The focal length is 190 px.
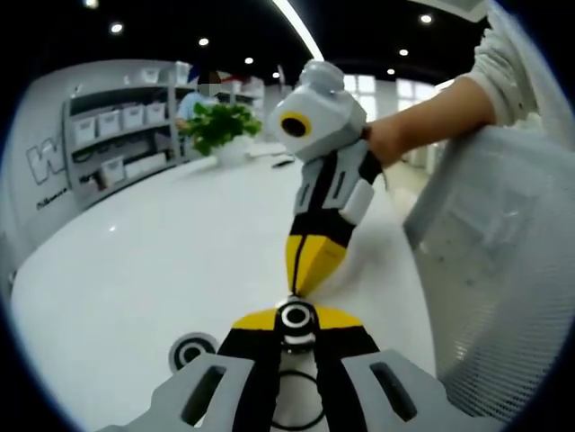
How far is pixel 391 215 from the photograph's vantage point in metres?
0.287

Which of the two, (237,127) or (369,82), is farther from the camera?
(369,82)

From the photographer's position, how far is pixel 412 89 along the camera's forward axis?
3497 millimetres

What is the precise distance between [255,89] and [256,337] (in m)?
5.001

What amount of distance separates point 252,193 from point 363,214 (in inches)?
12.68

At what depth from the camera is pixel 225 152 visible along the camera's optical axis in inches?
29.31

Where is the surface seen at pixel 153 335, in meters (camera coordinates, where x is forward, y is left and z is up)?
(0.112, 0.122, -0.100)

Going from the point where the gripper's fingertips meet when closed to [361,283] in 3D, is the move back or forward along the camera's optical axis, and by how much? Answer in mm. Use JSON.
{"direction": "forward", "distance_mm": 52}

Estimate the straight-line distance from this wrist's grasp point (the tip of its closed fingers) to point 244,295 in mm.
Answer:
68

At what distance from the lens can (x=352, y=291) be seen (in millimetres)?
161

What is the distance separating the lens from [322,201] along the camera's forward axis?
0.542ft

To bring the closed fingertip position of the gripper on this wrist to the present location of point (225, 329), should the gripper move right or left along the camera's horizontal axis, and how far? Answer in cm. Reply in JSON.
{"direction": "left", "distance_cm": 5.7}

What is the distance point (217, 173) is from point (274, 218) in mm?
485

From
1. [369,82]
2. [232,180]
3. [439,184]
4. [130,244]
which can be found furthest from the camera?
[369,82]

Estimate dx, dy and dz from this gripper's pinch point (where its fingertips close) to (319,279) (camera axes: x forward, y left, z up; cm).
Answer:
(1.9, -1.6, 1.6)

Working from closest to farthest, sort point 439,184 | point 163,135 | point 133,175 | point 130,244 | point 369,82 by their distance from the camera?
point 439,184, point 130,244, point 133,175, point 163,135, point 369,82

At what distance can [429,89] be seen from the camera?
10.705 ft

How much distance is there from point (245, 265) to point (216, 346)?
0.109m

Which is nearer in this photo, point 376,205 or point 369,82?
point 376,205

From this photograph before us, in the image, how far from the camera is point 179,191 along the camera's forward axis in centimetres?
51.0

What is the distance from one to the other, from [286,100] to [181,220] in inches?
11.52

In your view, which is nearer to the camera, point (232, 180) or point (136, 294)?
point (136, 294)

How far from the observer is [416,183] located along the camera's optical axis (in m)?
2.961

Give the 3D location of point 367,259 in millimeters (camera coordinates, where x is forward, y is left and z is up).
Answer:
(198, -83, -42)

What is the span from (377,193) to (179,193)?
0.522 metres

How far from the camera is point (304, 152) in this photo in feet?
0.569

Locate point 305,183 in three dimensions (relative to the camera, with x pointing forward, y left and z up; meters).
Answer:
(0.190, -0.013, 0.038)
